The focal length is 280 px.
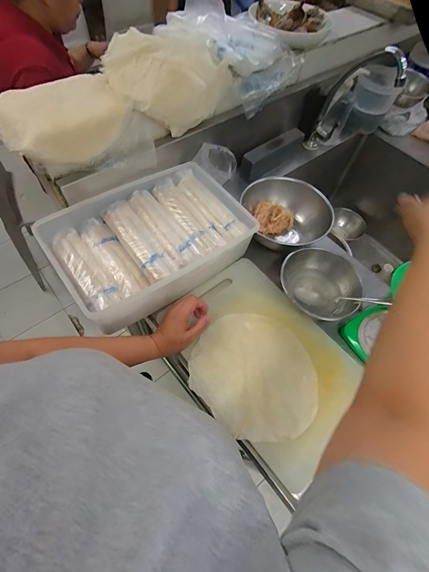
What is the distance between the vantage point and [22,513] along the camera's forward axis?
0.511 feet

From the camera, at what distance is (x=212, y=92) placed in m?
0.581

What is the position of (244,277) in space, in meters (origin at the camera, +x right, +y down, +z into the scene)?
(0.067, -0.019, 0.634)

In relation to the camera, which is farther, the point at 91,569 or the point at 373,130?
the point at 373,130

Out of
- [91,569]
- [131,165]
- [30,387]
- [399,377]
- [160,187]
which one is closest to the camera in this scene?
[91,569]

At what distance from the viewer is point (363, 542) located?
6.51 inches

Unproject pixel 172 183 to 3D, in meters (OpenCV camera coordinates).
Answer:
(-0.100, -0.244, 0.666)

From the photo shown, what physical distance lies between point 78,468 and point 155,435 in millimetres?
62

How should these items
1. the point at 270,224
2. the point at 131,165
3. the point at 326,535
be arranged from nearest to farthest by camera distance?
the point at 326,535, the point at 131,165, the point at 270,224

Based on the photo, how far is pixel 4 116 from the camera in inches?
19.67

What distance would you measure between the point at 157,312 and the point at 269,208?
0.386 meters

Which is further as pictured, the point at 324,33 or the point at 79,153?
the point at 324,33

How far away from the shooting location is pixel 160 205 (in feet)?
2.069

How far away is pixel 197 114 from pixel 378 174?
0.882m

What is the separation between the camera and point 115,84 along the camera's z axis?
1.774 feet

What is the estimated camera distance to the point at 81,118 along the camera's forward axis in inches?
19.70

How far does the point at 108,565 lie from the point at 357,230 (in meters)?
1.296

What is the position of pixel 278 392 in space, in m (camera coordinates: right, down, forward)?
(0.116, 0.194, 0.509)

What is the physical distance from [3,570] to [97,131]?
0.582 meters

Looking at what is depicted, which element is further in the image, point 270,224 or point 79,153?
point 270,224

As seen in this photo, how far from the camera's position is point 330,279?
611 mm

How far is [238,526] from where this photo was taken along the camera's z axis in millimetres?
201

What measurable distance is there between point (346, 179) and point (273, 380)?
1020mm
